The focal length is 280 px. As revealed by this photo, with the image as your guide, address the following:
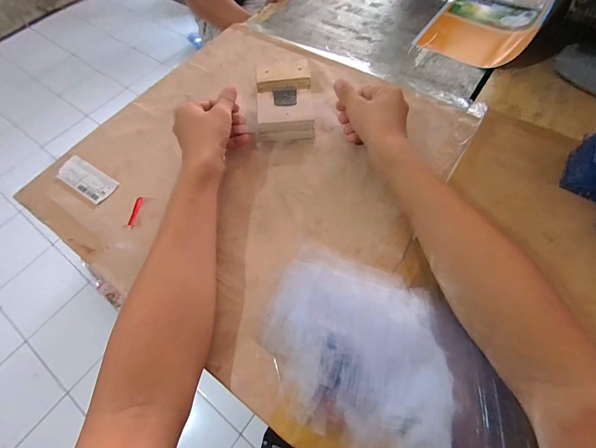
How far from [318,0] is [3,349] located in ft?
6.279

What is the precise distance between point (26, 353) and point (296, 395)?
163.1 cm

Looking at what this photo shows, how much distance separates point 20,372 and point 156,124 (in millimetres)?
1518

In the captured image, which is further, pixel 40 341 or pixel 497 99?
pixel 40 341

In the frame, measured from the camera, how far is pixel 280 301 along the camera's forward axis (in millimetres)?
304

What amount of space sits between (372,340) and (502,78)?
47.6cm

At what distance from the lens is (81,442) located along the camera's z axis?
20.7 cm

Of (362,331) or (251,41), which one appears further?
(251,41)

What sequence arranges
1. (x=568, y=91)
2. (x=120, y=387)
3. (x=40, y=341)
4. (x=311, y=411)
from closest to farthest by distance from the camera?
1. (x=120, y=387)
2. (x=311, y=411)
3. (x=568, y=91)
4. (x=40, y=341)

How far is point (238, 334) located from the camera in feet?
0.975

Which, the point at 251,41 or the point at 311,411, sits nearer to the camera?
the point at 311,411

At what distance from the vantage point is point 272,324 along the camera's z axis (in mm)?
296

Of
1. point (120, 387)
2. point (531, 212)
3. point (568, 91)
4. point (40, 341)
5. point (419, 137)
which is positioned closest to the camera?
point (120, 387)

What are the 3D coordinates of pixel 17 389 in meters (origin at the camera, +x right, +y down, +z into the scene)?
(-1.211, 0.713, 1.226)

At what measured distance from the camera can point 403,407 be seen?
25.9 centimetres

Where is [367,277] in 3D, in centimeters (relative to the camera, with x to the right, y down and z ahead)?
(7.7, 6.0, 31.4)

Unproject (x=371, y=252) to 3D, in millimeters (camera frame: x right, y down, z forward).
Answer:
(85, 33, 330)

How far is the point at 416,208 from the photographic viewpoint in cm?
29.8

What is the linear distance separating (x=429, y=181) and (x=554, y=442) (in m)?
0.218

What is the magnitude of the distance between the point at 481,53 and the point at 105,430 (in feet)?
2.960

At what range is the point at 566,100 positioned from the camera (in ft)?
1.419

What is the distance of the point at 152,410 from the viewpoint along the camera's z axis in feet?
0.742

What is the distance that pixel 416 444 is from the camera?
0.249 meters
